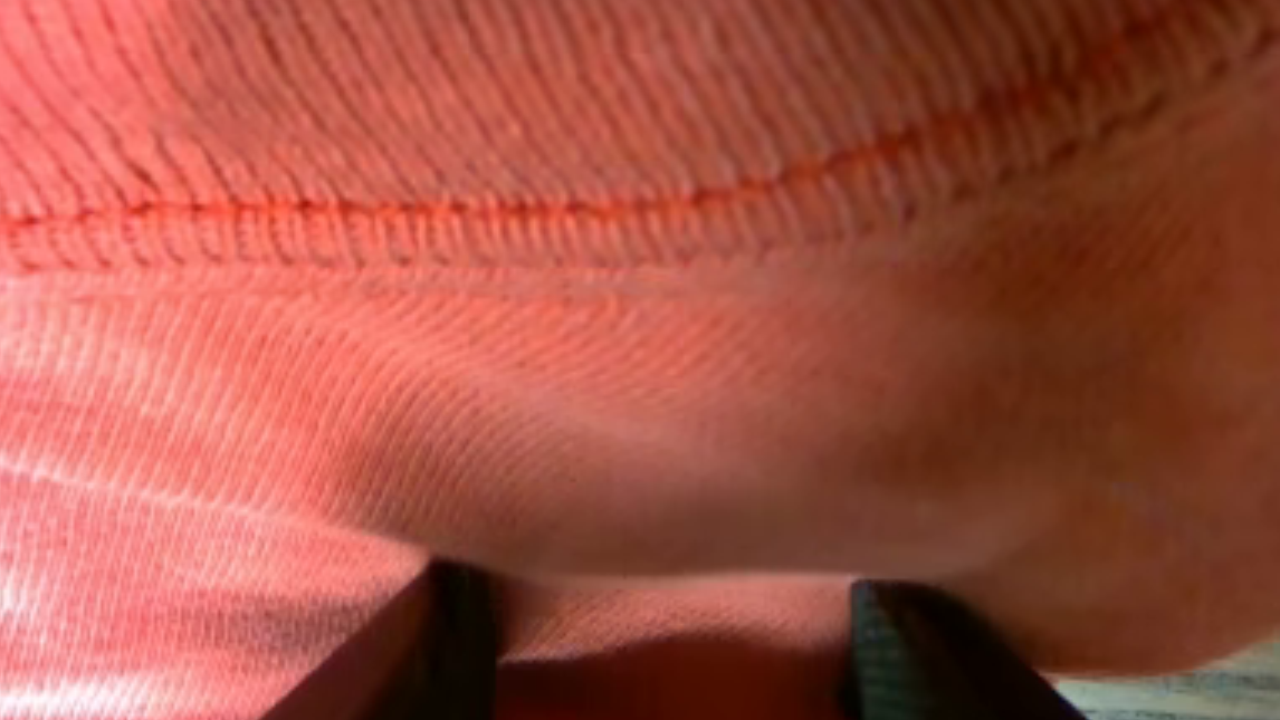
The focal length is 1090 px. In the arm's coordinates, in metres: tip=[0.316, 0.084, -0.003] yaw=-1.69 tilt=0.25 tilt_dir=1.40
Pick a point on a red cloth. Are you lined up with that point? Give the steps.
Red cloth: pixel (695, 122)
Going straight down, the gripper lands at: (671, 622)
Gap right in the image ≈ 0.005 m
Gap up in the image ≈ 0.051 m
Image right, in the arm's axes = (cos(yaw), sin(yaw)) = (cos(-1.69), sin(-1.69)) = (-0.119, -0.993)
Image up, in the arm's axes = (-sin(yaw), cos(yaw)) = (0.993, -0.119)
Move = gap right × image right + gap up × image up = 0.005 × (-0.119, -0.993) + 0.051 × (0.993, -0.119) = (0.050, -0.011) m
Target = tip + move = (0.316, 0.084) + (0.050, -0.011) = (0.366, 0.073) m
Distance to move = √(0.050² + (-0.011)²) = 0.051 m
Lined up (within 0.02 m)? 0.051 ≥ 0.02, so no
